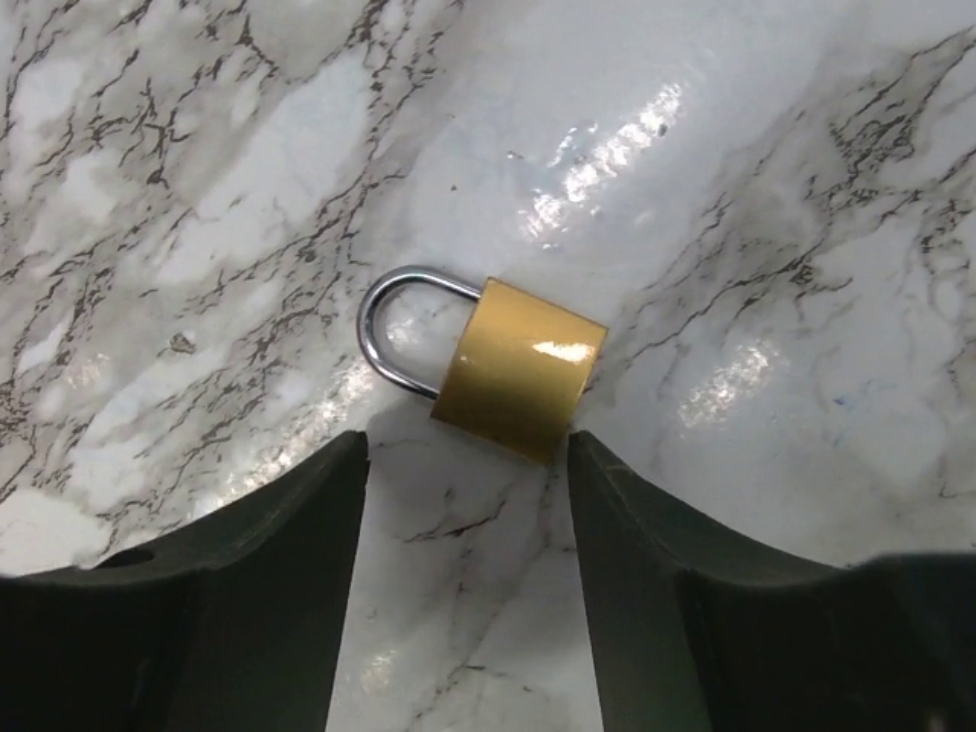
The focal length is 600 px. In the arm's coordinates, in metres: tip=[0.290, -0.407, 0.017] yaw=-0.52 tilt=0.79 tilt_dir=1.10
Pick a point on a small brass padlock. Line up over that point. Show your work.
Small brass padlock: pixel (496, 363)
Where the gripper would land: (468, 443)
Offset right in the image ~ 0.008 m
Offset up in the image ~ 0.022 m
Image right, in the arm's axes = (cos(yaw), sin(yaw)) = (cos(-0.52), sin(-0.52)) = (0.868, -0.497)
Image up, in the arm's axes = (-sin(yaw), cos(yaw)) = (0.497, 0.868)
Move = offset right * image right + offset up * image up = 0.008 * (0.868, -0.497) + 0.022 * (0.497, 0.868) = (0.018, 0.015) m
Goal = tip + move = (0.290, -0.407) + (0.018, 0.015) = (0.308, -0.392) m
Distance to move = sqrt(0.018**2 + 0.015**2) = 0.023 m
Lined up before moving (within 0.02 m)? 0.023 >= 0.02, so no
